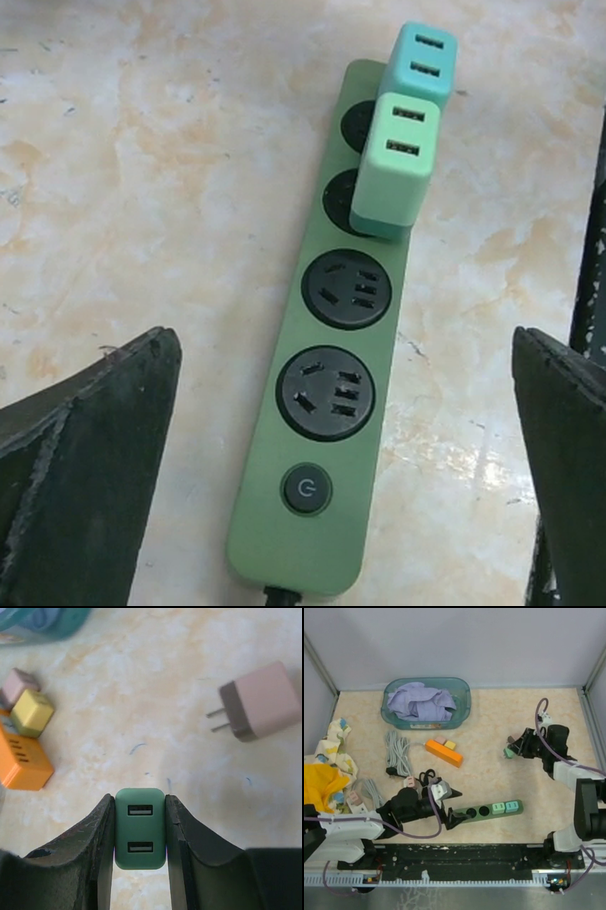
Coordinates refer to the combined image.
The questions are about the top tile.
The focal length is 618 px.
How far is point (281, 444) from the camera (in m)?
0.22
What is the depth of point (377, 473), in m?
0.24
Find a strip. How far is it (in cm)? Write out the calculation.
Location: (335, 392)
Endpoints: (280, 318), (394, 340)
Apparent size = sqrt((394 - 280)^2 + (340 - 318)^2) = 116 px
Physical size ≈ 4.5 cm
Depth = focal length * physical size / apparent size = 618 * 4.5 / 116 = 24.0 cm
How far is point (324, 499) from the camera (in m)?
0.21
